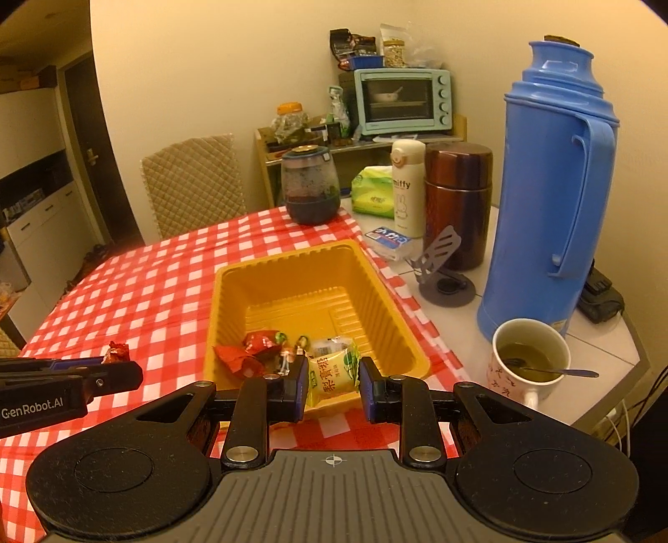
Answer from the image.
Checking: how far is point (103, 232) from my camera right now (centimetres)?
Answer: 266.1 centimeters
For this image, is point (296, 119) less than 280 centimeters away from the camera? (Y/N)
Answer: Y
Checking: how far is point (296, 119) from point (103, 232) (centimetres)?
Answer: 272.7 centimeters
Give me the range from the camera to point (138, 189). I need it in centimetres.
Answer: 131.5 centimeters
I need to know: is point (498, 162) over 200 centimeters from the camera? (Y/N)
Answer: N
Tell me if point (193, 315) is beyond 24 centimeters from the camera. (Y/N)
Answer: Y
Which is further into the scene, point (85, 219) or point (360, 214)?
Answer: point (85, 219)
